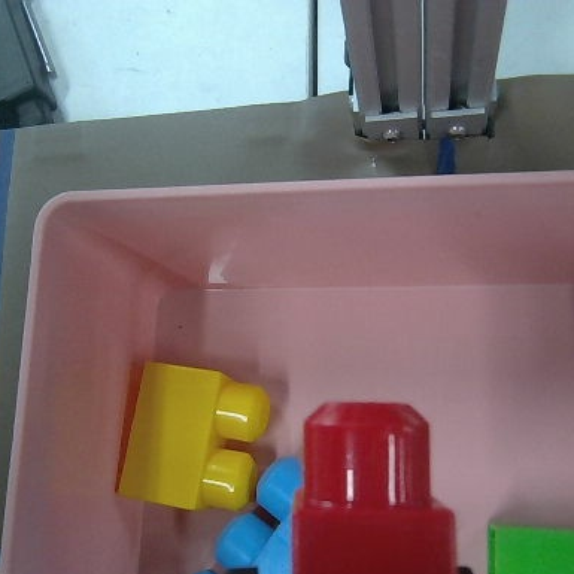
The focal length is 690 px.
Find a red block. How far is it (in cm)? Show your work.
Pixel: (374, 543)
Endpoints: (292, 557), (455, 557)
Size in pixels = 455 - 292 = 163 px
Actual size: about 3.4 cm
Distance = focal length * actual size / size in pixels = 690 * 3.4 / 163 = 14.4 cm
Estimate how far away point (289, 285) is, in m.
0.346
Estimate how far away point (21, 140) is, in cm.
40.0
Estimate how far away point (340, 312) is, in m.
0.344
